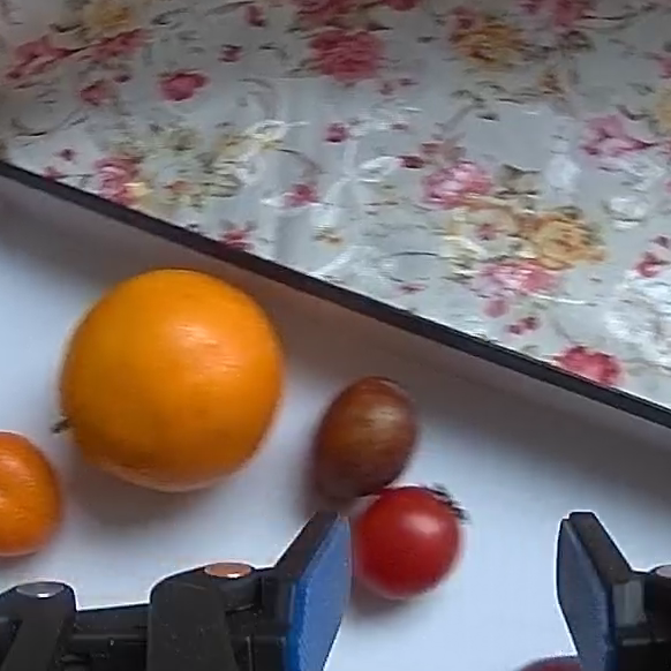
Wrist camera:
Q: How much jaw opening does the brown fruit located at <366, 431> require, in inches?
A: I'd put it at 1.2 in.
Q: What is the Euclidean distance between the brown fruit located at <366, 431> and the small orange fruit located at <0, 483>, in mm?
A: Roughly 120 mm.
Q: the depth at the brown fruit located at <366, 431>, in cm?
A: It's roughly 25.8 cm from the lens.
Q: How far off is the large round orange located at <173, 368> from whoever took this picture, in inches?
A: Roughly 9.1 in from the viewpoint.
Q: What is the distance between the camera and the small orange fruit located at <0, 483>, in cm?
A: The depth is 24.3 cm.
